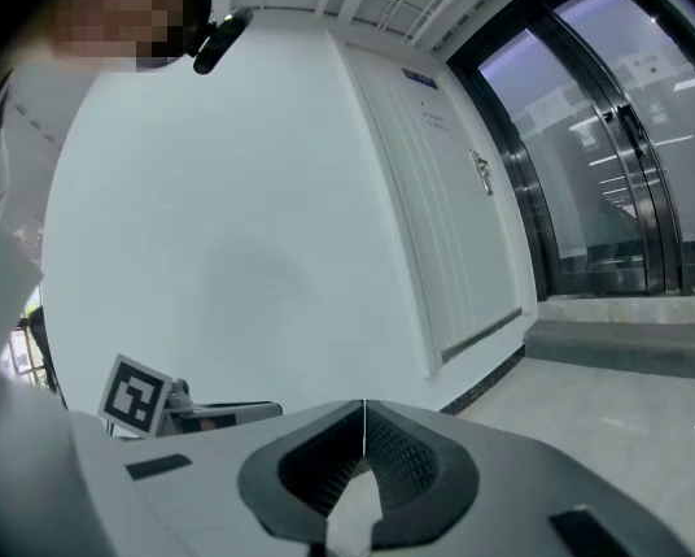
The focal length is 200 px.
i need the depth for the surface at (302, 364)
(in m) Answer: Around 0.553 metres.
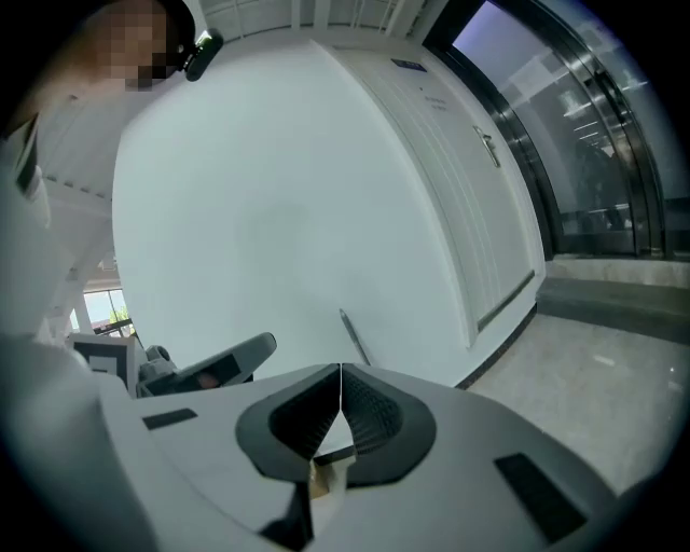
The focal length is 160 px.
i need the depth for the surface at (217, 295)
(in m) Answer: Around 0.485 metres.
